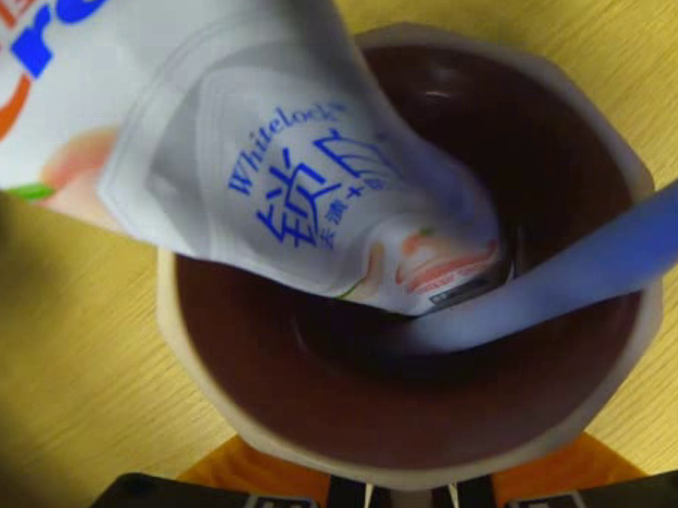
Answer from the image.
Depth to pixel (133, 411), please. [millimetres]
189 mm
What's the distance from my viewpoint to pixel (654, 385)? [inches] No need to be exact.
6 in
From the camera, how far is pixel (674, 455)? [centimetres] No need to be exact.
15 cm
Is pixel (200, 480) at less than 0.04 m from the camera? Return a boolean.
false
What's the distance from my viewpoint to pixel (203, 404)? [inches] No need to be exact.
7 in
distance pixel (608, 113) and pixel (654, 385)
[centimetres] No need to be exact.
13 cm
